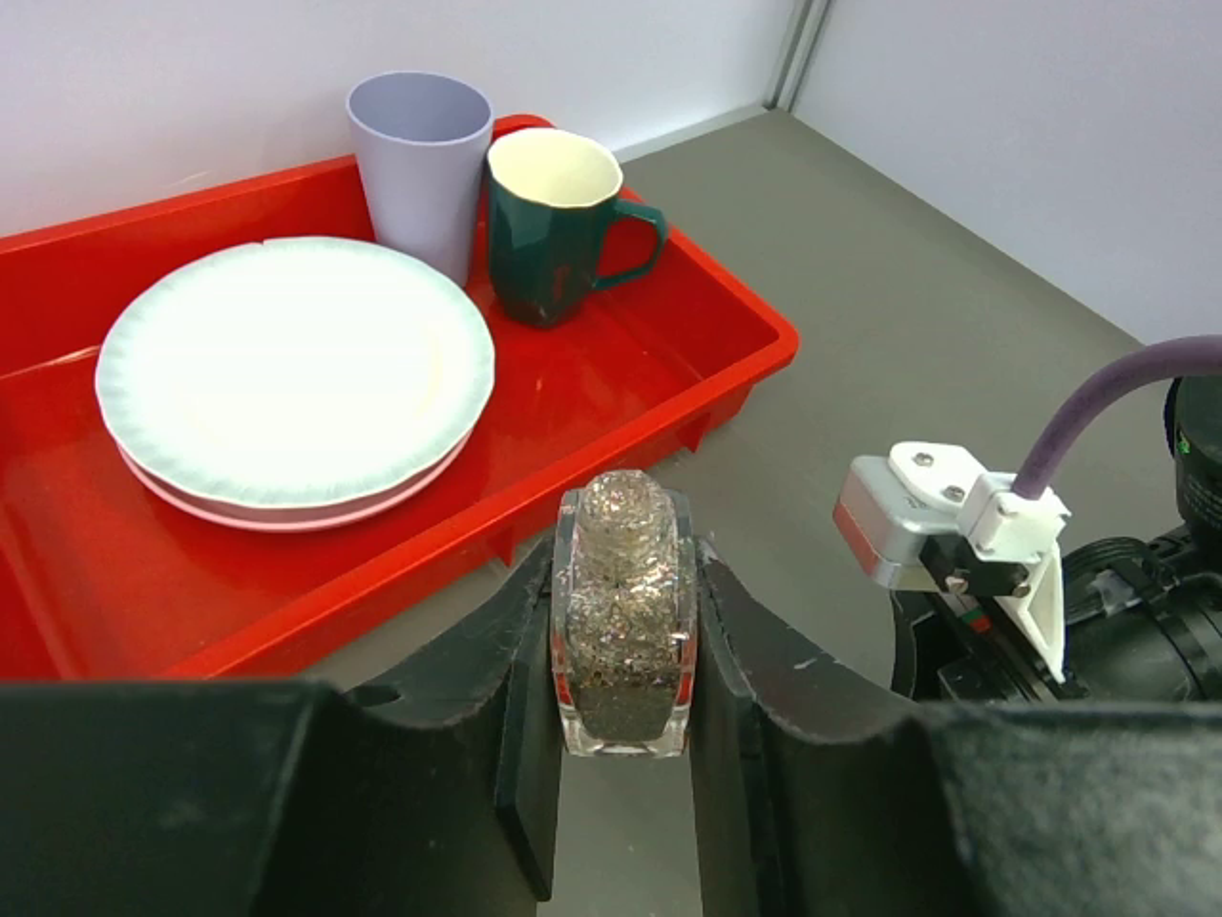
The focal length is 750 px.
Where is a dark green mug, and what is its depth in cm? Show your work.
Location: (554, 201)
Opposite edges: (513, 133), (598, 289)
Apparent size = √((598 - 513)² + (289 - 133)²) = 178 px
Actual size ≈ 11.3 cm
Depth = focal length × actual size / apparent size = 750 × 11.3 / 178 = 47.6 cm
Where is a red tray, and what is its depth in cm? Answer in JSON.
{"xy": [121, 587], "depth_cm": 36.6}
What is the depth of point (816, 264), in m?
0.649
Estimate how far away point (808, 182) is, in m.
0.734
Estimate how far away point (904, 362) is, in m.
0.587
